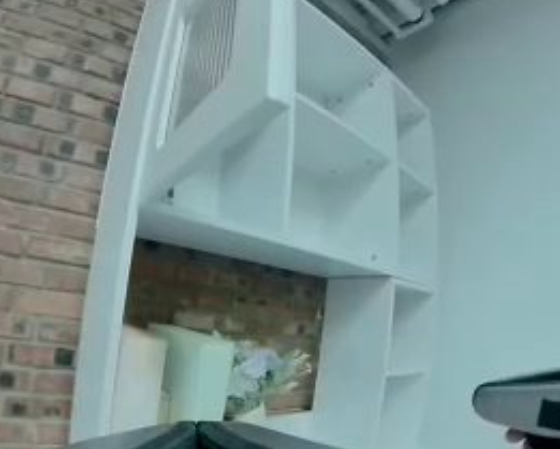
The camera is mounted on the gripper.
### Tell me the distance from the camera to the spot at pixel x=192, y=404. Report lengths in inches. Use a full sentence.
From the viewpoint of this photo, the spot at pixel x=192, y=404 is 16 inches away.

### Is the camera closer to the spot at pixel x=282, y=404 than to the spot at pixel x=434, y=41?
Yes

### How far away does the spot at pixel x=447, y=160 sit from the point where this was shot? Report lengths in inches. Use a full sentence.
The z-distance from the camera to the spot at pixel x=447, y=160 is 57 inches.

